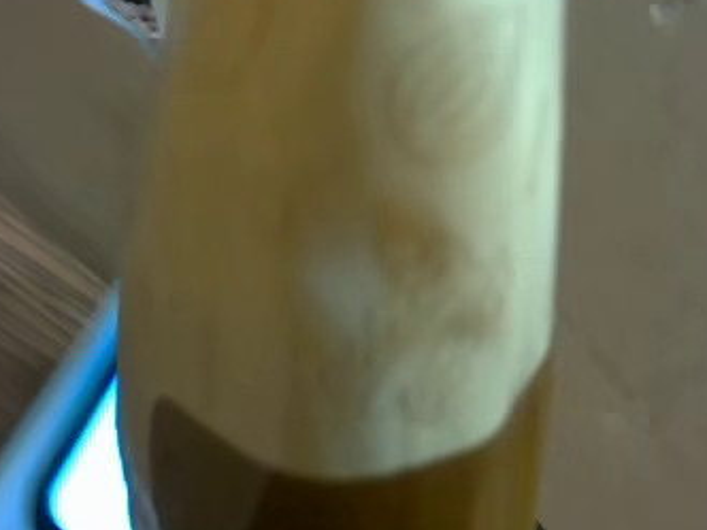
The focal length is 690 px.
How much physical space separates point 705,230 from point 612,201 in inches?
1.16

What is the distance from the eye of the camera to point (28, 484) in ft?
0.517

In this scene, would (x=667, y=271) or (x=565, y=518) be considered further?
(x=565, y=518)

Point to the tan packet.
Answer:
[358, 233]

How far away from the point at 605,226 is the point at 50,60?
21.3 cm

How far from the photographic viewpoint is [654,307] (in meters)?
0.227

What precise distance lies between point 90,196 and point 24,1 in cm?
7.8

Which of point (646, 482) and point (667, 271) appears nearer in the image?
point (667, 271)

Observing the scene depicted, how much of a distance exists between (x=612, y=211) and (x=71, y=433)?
0.168 meters

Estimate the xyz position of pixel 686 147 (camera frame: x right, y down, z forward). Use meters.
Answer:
(0.099, -0.035, 0.201)

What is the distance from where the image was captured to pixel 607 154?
0.688ft

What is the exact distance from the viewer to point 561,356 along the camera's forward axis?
247 millimetres

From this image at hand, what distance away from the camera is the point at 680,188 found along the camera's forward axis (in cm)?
20.7

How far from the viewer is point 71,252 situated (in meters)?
0.293

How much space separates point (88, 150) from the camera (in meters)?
0.277

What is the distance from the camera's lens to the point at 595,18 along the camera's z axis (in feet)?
0.635

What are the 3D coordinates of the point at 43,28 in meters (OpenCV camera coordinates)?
(-0.116, -0.089, 0.259)
